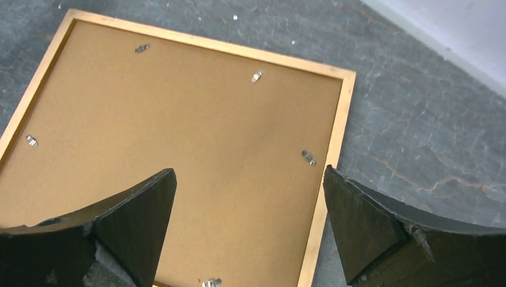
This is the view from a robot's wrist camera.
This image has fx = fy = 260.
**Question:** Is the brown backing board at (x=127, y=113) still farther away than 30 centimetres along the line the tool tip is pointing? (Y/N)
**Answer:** N

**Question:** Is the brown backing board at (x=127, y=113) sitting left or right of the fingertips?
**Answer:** left

